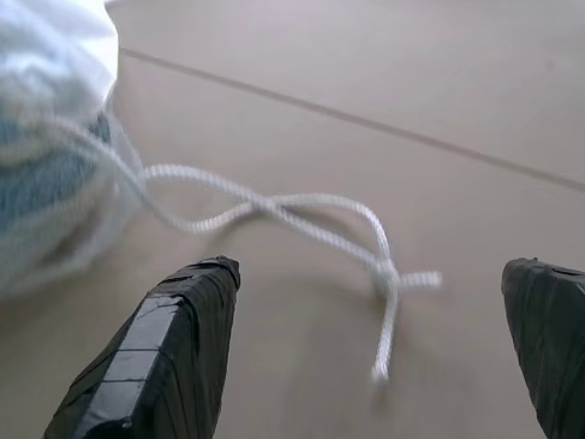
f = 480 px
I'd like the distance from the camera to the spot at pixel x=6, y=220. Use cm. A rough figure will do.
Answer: roughly 13 cm
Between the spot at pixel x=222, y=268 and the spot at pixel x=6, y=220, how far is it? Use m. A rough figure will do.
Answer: roughly 0.07 m
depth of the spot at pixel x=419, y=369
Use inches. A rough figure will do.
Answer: roughly 5 in
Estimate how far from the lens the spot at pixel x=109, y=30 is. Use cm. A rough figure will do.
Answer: roughly 25 cm
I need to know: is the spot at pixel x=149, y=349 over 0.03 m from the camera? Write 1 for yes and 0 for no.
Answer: 1
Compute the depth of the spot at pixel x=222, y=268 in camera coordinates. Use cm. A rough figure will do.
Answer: roughly 11 cm
